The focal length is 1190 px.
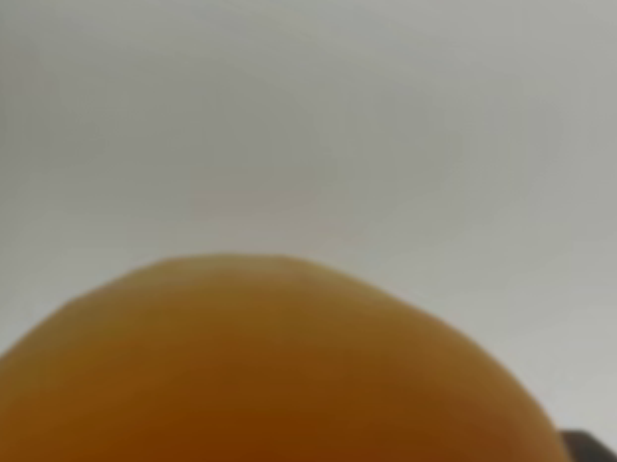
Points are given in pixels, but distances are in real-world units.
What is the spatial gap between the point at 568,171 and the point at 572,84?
13mm

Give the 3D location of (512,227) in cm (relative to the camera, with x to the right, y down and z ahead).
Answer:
(3.1, -0.1, 18.9)

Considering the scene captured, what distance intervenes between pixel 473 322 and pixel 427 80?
0.040 m

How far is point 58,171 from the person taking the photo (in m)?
0.176

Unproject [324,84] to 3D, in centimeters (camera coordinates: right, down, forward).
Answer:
(0.2, -2.2, 17.8)

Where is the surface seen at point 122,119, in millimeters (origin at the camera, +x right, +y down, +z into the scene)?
(-27, -16, 175)

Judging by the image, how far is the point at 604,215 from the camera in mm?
190

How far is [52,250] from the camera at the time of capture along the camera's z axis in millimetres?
179

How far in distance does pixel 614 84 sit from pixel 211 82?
0.197ft

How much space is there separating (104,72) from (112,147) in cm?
1.1

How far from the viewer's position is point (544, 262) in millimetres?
191

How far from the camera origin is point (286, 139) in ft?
0.588

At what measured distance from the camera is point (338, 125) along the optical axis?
18.0cm

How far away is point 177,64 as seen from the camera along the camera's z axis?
0.173 metres

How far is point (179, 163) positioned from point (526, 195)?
53mm

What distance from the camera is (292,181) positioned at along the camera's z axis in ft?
0.595

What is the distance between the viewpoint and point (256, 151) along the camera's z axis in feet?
0.588
